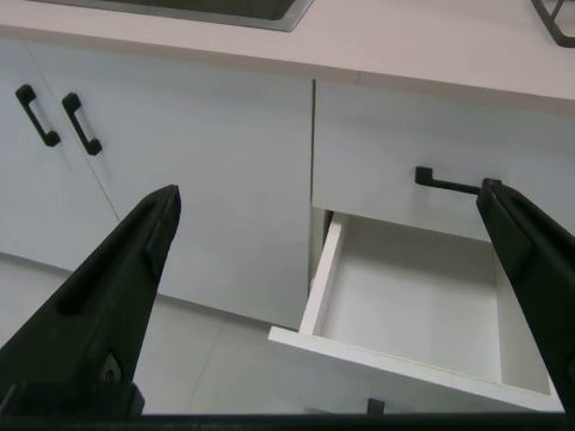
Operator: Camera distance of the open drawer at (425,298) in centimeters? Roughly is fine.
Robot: 68
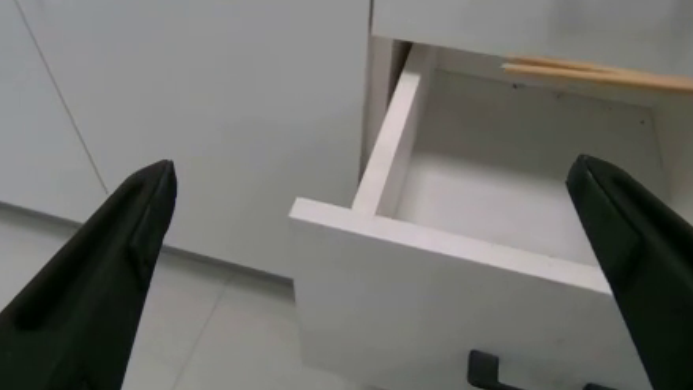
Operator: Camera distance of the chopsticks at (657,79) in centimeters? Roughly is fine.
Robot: 42
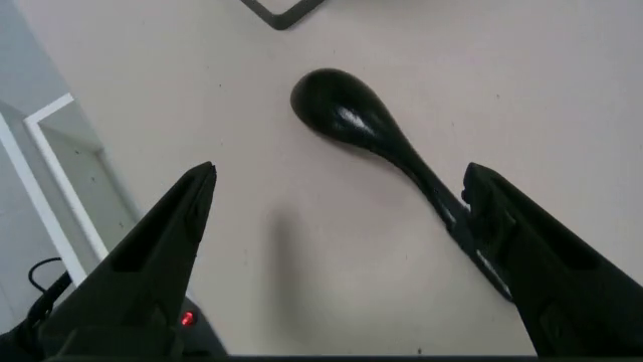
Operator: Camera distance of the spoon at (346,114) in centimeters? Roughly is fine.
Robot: 17
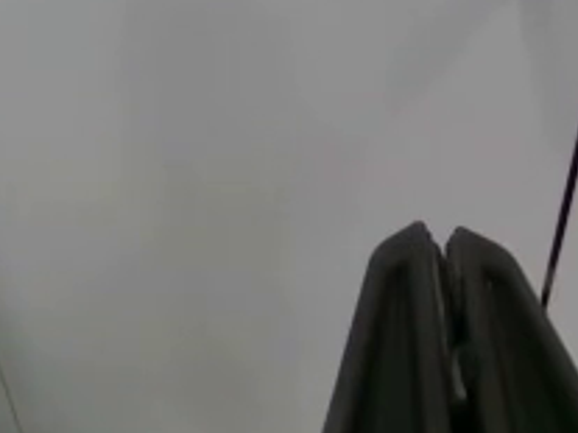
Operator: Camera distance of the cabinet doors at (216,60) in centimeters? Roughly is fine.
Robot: 47
